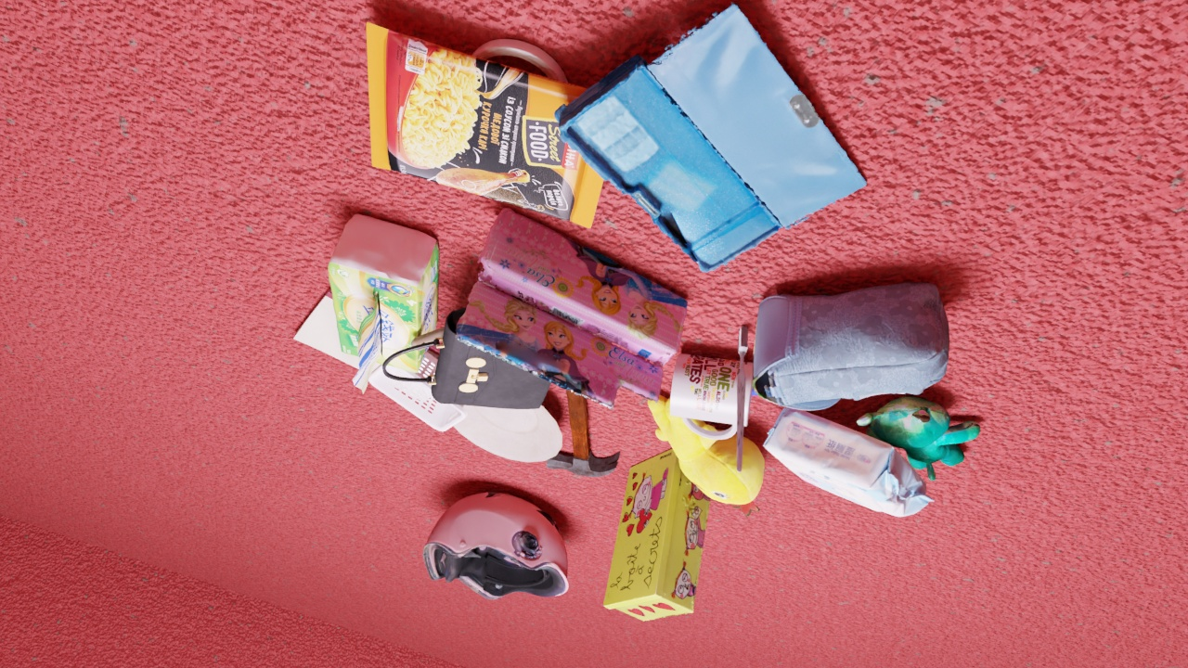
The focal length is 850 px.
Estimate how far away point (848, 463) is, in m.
0.98
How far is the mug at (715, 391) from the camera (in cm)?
101.3
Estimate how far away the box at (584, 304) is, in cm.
87.5
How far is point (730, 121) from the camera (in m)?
0.71
